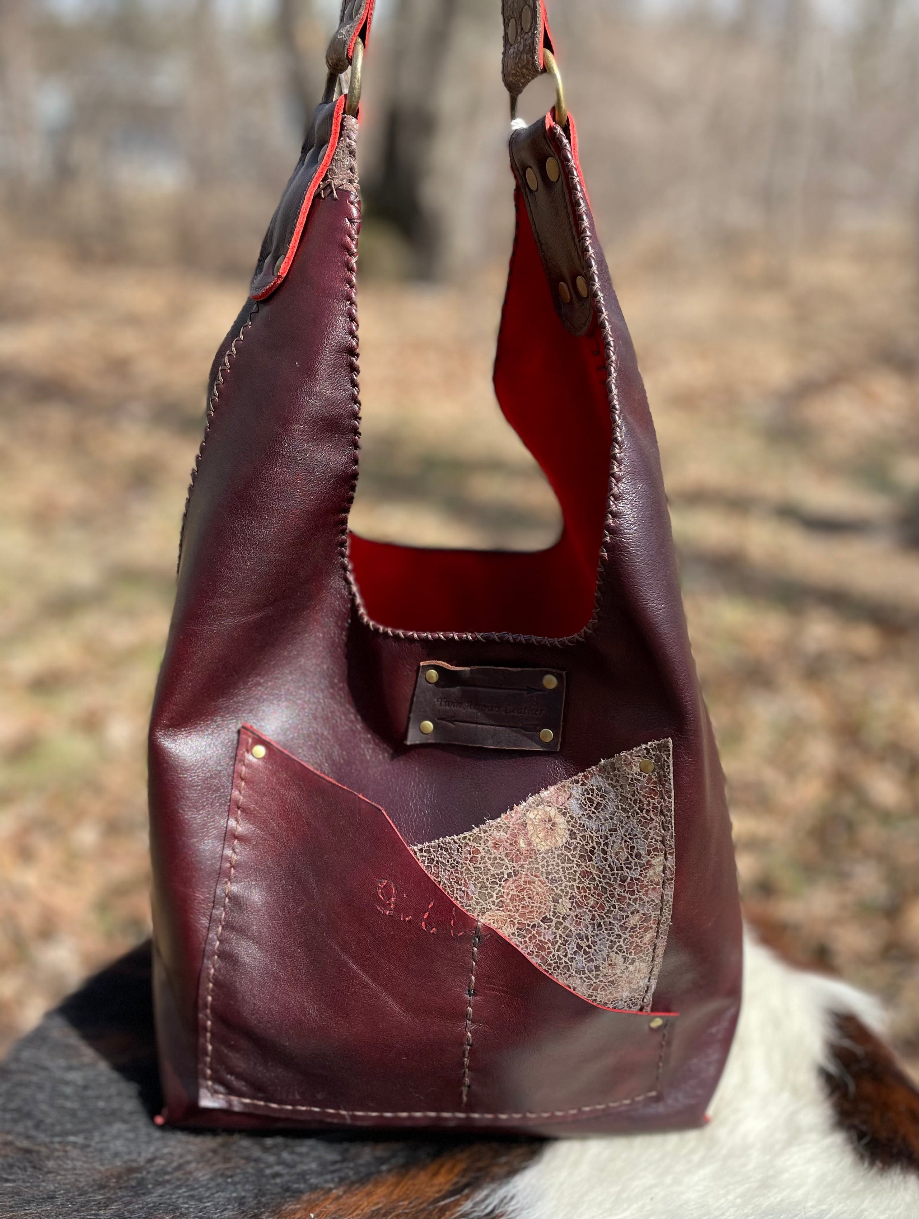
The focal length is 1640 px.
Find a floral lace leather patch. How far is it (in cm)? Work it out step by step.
Location: (578, 877)
Opposite edges: (500, 933), (671, 803)
Span in the image = sqrt((671 - 500)^2 + (933 - 803)^2) = 215 px
Actual span ≈ 12.0 cm
Depth = focal length * actual span / span in the image = 1640 * 12.0 / 215 = 91.5 cm
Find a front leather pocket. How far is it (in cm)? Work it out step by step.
Location: (385, 984)
Opposite edges: (221, 881), (616, 1123)
Span in the image = sqrt((616 - 221)^2 + (1123 - 881)^2) = 463 px
Actual span ≈ 25.9 cm
Depth = focal length * actual span / span in the image = 1640 * 25.9 / 463 = 91.7 cm
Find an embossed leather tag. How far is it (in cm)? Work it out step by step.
Location: (486, 707)
Opposite edges: (412, 705), (562, 709)
Span in the image = sqrt((562 - 412)^2 + (709 - 705)^2) = 150 px
Actual span ≈ 8.6 cm
Depth = focal length * actual span / span in the image = 1640 * 8.6 / 150 = 94.0 cm
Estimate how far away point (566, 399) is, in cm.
101.9
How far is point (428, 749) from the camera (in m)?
0.95
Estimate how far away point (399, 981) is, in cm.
91.1
